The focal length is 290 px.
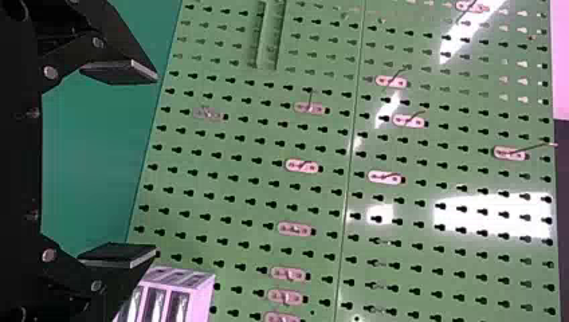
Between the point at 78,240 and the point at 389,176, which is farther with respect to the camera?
the point at 389,176

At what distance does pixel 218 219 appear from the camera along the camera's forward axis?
2.240 feet

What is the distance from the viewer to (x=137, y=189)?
694 millimetres

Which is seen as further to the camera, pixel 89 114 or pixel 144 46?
pixel 144 46

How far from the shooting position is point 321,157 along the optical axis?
708 mm

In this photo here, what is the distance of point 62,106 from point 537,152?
3.299 feet

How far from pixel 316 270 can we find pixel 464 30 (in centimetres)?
73.7

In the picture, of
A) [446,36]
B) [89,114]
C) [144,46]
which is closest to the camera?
[89,114]

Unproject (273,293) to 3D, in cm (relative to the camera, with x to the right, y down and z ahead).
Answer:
(-2.4, 29.4, 65.2)

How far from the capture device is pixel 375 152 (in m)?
0.709

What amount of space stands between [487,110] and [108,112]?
873 mm

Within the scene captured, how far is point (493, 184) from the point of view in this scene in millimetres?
694

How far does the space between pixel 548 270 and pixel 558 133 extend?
0.388m

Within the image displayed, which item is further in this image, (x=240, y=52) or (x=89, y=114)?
(x=240, y=52)

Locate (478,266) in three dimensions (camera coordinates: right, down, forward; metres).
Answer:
(0.448, 0.238, 0.661)

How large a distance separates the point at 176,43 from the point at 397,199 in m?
0.695

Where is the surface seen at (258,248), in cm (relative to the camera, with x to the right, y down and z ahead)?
(-5.9, 19.8, 66.9)

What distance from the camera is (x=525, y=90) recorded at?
2.417 ft

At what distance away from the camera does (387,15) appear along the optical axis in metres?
0.777

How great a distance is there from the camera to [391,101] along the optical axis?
73.4 cm

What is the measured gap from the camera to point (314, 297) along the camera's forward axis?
65.1cm

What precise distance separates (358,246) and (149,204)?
19.83 inches

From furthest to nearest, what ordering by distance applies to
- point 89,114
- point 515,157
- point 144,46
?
point 515,157 → point 144,46 → point 89,114
